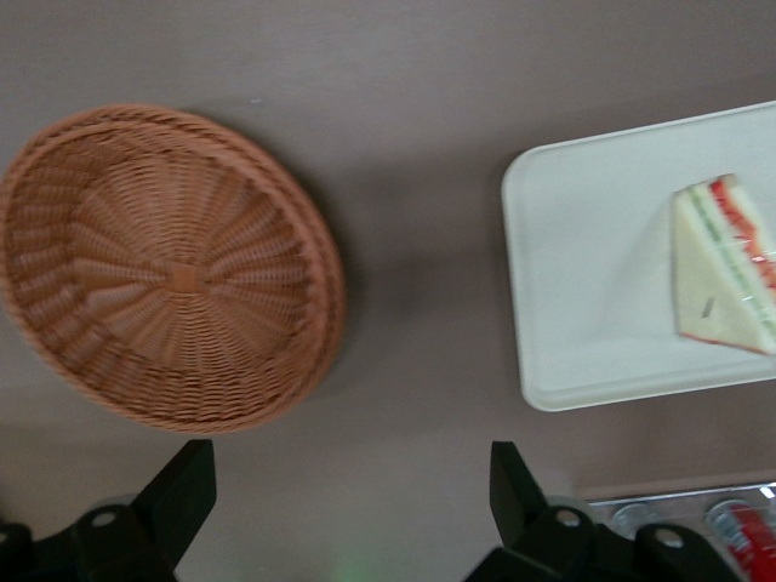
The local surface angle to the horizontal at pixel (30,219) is 60 deg.
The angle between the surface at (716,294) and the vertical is 7 deg.
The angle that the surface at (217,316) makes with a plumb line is 89 deg.
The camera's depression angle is 67 deg.
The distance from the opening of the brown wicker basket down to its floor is 5 centimetres.
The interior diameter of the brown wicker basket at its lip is 27 centimetres.
